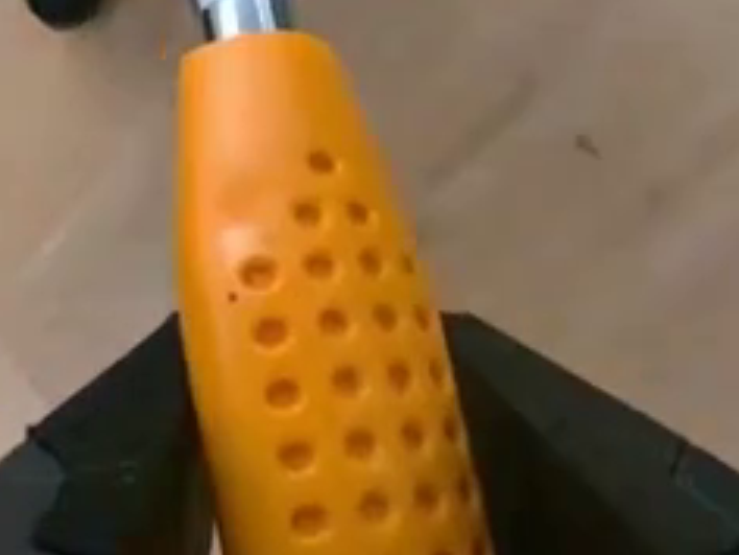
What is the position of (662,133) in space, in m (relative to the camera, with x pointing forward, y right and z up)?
(0.141, 0.038, 0.020)

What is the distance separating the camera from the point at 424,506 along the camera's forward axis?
0.082m

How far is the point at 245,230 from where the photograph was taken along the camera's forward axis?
0.083m

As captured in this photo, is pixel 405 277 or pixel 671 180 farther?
pixel 671 180

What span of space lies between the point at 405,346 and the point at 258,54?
0.028 meters

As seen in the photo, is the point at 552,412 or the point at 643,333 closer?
the point at 552,412

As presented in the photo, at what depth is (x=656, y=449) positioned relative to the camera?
7.8 centimetres

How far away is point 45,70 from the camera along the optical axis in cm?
15.4

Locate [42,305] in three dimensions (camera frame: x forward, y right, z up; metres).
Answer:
(0.162, -0.054, -0.005)

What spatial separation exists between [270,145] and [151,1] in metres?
0.076

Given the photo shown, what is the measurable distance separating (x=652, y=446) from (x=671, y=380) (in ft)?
0.232

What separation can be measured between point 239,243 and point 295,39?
1.9 cm

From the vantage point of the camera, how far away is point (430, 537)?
82 mm

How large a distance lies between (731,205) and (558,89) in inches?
1.06

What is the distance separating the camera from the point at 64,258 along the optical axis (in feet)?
0.524

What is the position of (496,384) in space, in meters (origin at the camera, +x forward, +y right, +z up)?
(0.090, 0.010, -0.009)

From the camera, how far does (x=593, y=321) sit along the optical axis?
0.148 metres

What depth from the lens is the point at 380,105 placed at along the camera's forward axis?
147 millimetres

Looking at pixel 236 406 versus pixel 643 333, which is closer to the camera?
pixel 236 406

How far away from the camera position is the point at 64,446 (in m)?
0.073

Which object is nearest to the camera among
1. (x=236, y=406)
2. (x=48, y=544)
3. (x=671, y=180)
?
(x=48, y=544)

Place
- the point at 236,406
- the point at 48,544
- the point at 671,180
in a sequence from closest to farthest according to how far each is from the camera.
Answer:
1. the point at 48,544
2. the point at 236,406
3. the point at 671,180

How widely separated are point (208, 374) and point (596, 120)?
79 mm
